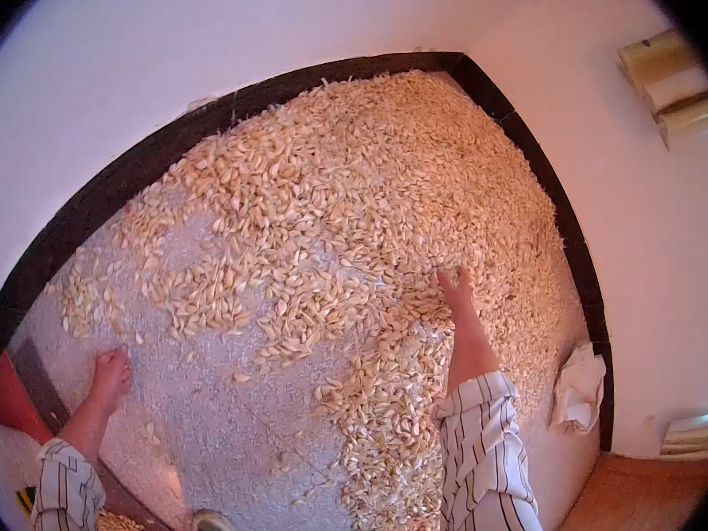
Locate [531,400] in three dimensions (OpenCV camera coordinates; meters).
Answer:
(0.596, 0.433, 0.677)

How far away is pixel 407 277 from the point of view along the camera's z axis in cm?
55.2

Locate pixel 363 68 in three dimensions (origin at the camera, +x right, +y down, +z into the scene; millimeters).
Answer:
(27, -483, 537)

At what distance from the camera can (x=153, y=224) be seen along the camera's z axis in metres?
0.38

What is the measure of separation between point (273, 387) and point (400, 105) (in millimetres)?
728

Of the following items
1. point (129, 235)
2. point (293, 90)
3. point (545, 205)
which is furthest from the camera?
point (545, 205)

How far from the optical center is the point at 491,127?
2.606 ft

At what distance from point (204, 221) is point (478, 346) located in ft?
1.63

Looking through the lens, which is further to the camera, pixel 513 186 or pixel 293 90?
pixel 513 186

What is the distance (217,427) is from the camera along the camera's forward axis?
1.198ft

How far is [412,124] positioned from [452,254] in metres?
0.35

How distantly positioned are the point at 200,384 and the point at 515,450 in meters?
0.47

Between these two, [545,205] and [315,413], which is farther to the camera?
[545,205]

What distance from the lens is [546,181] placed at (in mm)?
804

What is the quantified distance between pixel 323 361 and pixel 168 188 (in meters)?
0.43

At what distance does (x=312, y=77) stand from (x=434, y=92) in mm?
454

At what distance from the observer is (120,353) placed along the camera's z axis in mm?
293

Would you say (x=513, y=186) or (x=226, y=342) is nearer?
(x=226, y=342)

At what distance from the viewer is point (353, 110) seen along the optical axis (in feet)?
1.88

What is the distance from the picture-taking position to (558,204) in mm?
810

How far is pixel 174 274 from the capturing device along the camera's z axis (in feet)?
1.28

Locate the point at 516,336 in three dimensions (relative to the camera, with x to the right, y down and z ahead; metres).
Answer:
(0.469, 0.195, 0.661)

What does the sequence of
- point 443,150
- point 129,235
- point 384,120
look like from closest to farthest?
point 129,235 → point 384,120 → point 443,150
